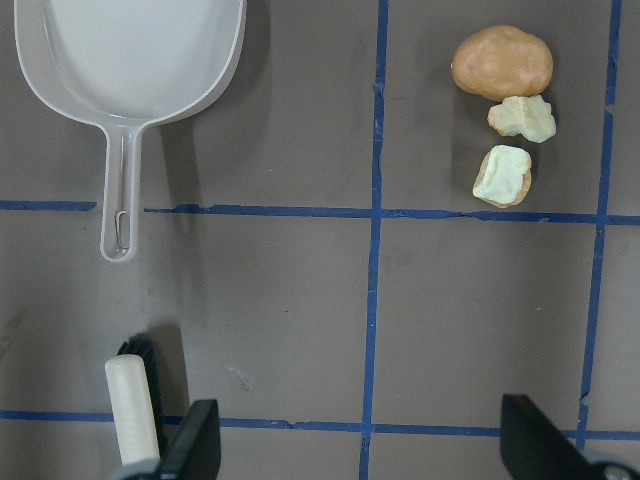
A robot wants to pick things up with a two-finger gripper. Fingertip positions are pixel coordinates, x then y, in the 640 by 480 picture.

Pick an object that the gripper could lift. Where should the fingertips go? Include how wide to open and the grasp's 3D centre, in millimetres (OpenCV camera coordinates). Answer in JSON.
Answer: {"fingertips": [[455, 196], [535, 160]], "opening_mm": 88, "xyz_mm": [178, -63, 478]}

